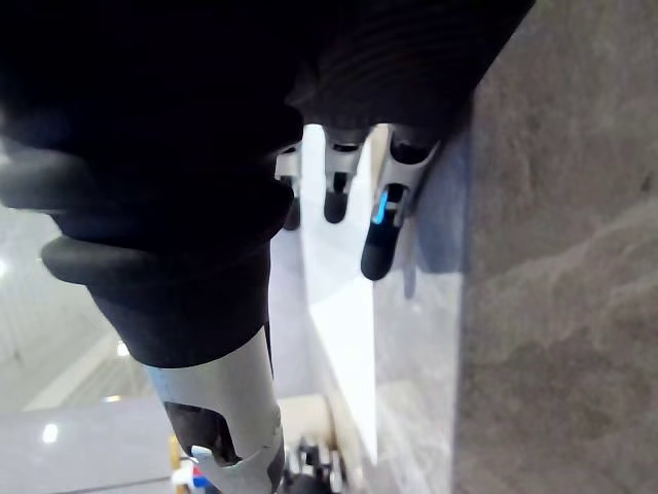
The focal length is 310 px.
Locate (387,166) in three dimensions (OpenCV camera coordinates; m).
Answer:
(0.022, -0.033, 0.111)

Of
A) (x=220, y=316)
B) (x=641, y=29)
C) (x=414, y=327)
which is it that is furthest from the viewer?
(x=414, y=327)

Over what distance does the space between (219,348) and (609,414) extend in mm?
160

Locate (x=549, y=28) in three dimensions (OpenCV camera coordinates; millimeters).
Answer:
(65, -67, 90)

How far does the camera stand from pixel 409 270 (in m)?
0.144

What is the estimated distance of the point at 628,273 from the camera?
0.112 metres

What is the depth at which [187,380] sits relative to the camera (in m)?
0.070

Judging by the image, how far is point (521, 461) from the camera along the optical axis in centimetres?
12.8

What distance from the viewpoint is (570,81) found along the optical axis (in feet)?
0.306

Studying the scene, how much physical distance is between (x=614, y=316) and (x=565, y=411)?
42mm

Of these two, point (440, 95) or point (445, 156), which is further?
point (445, 156)

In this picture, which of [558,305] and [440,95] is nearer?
[440,95]

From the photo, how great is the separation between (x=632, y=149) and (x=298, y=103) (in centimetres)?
11.3

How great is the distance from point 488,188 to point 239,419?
10.1cm

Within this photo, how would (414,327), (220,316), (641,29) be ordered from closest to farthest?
(220,316) < (641,29) < (414,327)

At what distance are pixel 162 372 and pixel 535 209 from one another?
0.118m

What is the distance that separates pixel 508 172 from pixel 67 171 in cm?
11.1

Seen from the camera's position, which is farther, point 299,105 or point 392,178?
point 392,178

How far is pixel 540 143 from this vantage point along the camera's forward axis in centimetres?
9.7

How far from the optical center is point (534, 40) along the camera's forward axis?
0.090 meters

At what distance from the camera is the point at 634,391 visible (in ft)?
0.416

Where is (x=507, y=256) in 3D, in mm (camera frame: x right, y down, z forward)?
(62, -1, 106)

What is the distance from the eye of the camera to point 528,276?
0.354ft
